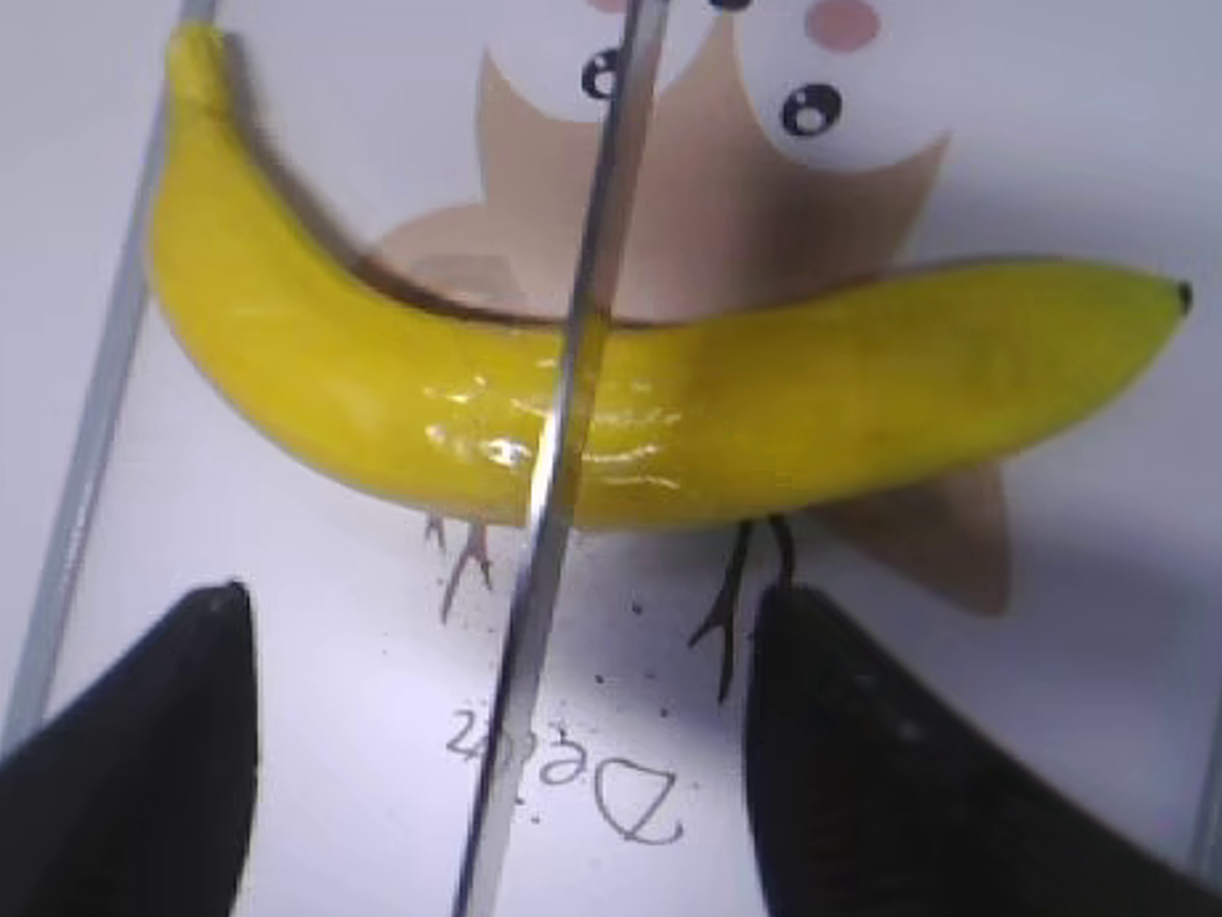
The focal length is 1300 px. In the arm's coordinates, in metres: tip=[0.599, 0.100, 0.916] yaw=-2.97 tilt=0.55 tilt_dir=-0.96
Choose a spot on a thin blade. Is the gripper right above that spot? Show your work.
Thin blade: pixel (622, 112)
Spot straight below the gripper: (661, 607)
Error right in the picture ≈ -0.007 m
Error up in the picture ≈ 0.099 m
Picture right, in the arm's axes = (cos(yaw), sin(yaw)) = (cos(-2.97), sin(-2.97)) = (-0.985, -0.171)
Picture up, in the arm's axes = (-sin(yaw), cos(yaw)) = (0.171, -0.985)
Move = error right × picture right + error up × picture up = -0.007 × (-0.985, -0.171) + 0.099 × (0.171, -0.985) = (0.024, -0.096) m
Target = tip + move = (0.599, 0.100) + (0.024, -0.096) = (0.623, 0.004) m
Length of the move = √(0.024² + (-0.096)²) = 0.099 m
Lined up (within 0.02 m)? 0.099 ≥ 0.02, so no
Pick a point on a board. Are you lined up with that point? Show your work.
Board: pixel (1117, 59)
Spot straight below the gripper: (661, 607)
Error right in the picture ≈ 0.085 m
Error up in the picture ≈ 0.103 m
Picture right, in the arm's axes = (cos(yaw), sin(yaw)) = (cos(-2.97), sin(-2.97)) = (-0.985, -0.171)
Picture up, in the arm's axes = (-sin(yaw), cos(yaw)) = (0.171, -0.985)
Move = error right × picture right + error up × picture up = 0.085 × (-0.985, -0.171) + 0.103 × (0.171, -0.985) = (-0.066, -0.116) m
Target = tip + move = (0.599, 0.100) + (-0.066, -0.116) = (0.533, -0.016) m
Length of the move = √((-0.066)² + (-0.116)²) = 0.133 m
Lined up (within 0.02 m)? 0.133 ≥ 0.02, so no
